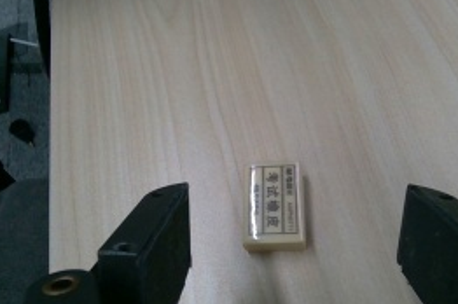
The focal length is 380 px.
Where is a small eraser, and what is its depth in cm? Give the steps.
Location: (275, 212)
Edge pixels: (274, 163), (274, 248)
Apparent size = 248 - 163 = 85 px
Physical size ≈ 3.3 cm
Distance from the camera = focal length * physical size / apparent size = 380 * 3.3 / 85 = 14.8 cm
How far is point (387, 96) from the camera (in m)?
0.167
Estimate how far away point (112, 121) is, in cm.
18.2
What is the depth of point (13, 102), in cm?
107.9
